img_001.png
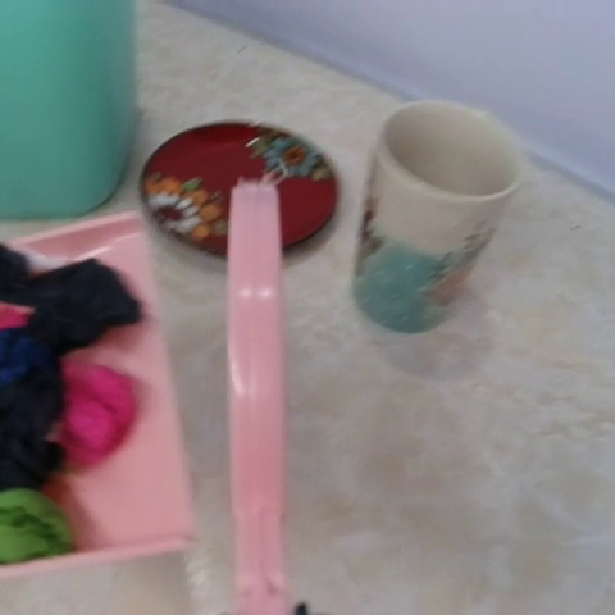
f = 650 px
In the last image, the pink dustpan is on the left.
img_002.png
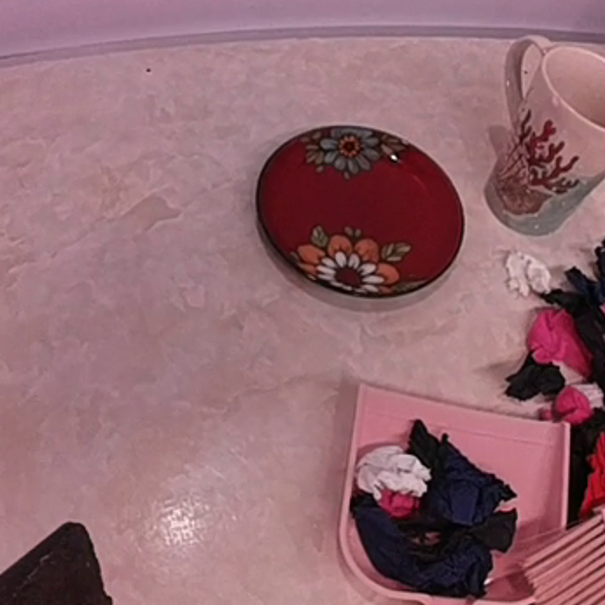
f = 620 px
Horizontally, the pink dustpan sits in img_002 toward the right.
